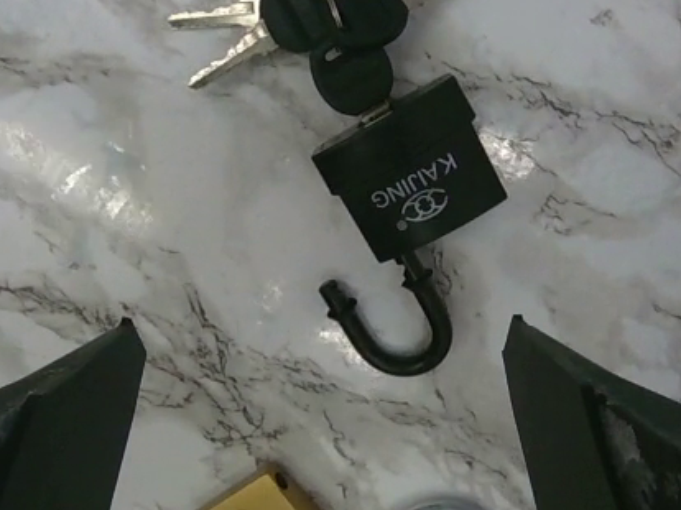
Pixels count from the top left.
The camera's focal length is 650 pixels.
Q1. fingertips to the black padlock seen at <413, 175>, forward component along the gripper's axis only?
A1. 8.5cm

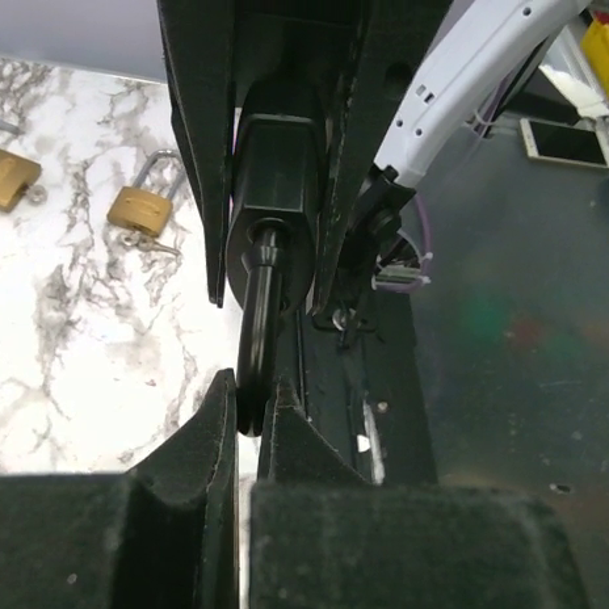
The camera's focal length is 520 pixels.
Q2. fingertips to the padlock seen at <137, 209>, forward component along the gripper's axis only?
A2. 35.5cm

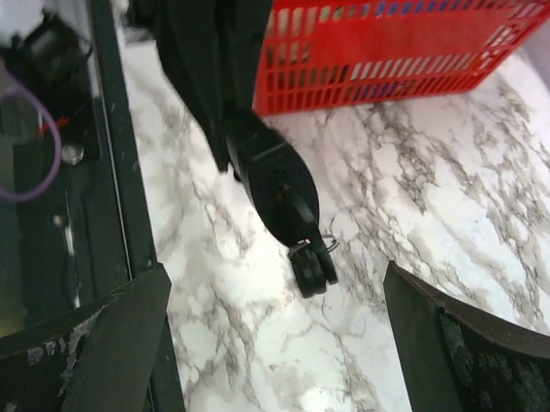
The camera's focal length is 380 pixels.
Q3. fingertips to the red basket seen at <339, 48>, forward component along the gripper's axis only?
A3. 38.7cm

